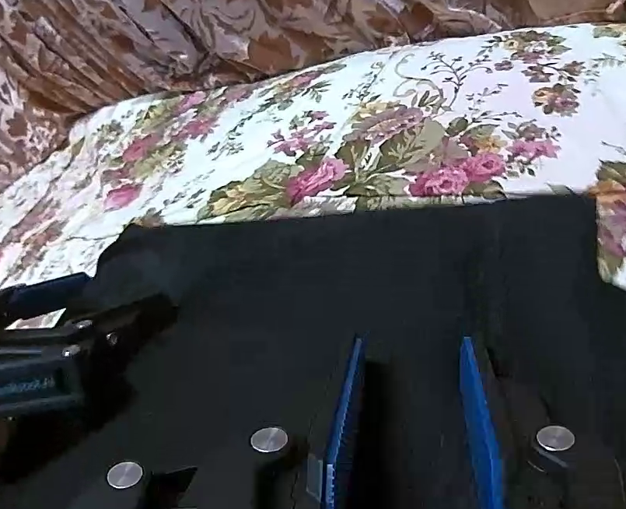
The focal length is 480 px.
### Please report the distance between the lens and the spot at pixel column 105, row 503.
roughly 0.066 m

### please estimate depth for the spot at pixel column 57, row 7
roughly 0.575 m

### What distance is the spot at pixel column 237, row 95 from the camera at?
roughly 0.569 m

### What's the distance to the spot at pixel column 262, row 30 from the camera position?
roughly 0.539 m

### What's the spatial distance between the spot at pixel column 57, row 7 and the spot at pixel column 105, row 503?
roughly 0.739 m

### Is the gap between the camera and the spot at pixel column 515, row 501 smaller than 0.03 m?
no

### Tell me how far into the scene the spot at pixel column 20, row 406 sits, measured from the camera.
roughly 0.154 m

